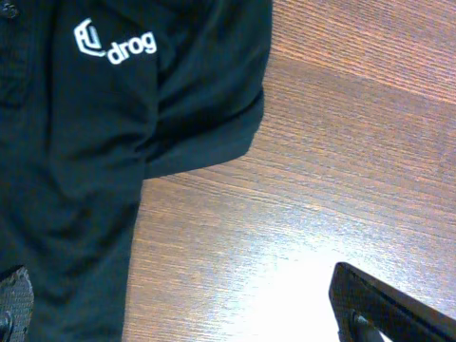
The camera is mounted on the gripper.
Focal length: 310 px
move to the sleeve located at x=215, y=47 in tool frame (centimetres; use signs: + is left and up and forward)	(-2.0, 5.7, 13.0)
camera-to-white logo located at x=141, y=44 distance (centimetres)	18.2
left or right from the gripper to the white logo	left
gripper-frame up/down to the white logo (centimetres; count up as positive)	6.0
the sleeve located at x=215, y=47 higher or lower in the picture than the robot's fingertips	higher
